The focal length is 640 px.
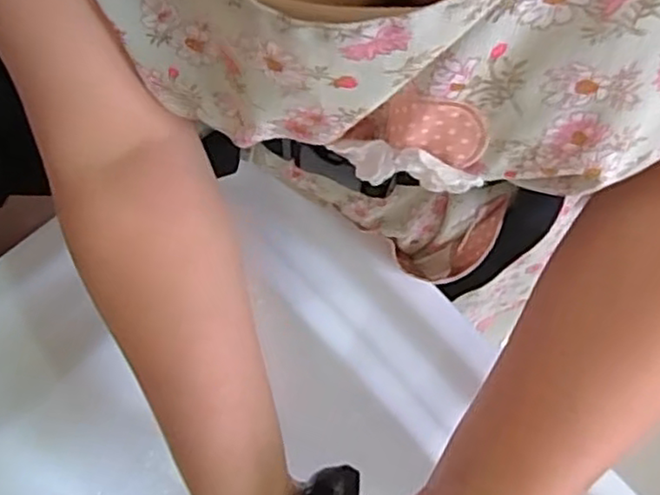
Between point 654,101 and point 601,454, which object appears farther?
point 601,454

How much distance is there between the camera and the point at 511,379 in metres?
0.32

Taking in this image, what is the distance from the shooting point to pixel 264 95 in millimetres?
231

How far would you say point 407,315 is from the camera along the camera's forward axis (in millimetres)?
468

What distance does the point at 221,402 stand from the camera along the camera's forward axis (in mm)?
309

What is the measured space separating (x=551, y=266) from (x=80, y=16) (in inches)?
9.67

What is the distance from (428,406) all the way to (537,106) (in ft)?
0.84

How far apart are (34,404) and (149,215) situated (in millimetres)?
221

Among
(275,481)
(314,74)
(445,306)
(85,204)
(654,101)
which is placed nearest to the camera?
(314,74)

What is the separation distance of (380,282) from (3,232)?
28.46 inches

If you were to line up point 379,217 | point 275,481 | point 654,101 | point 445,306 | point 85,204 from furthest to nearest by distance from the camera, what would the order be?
point 445,306, point 379,217, point 275,481, point 85,204, point 654,101

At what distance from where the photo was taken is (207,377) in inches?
12.11

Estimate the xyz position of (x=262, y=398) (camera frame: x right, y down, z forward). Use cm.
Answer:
(-3.6, 7.9, 33.0)

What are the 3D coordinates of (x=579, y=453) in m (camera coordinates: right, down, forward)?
(0.102, 0.088, 0.292)

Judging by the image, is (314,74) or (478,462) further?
(478,462)

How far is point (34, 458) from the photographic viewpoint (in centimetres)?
44.4

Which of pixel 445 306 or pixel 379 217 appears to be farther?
pixel 445 306

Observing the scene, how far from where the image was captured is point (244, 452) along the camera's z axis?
0.31 meters

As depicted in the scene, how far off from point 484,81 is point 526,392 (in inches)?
5.66

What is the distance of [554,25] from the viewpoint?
223 millimetres

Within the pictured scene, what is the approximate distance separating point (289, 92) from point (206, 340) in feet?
0.46

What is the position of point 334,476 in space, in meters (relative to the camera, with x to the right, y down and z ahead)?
(0.002, 0.126, 0.353)

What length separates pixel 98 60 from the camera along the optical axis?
252mm
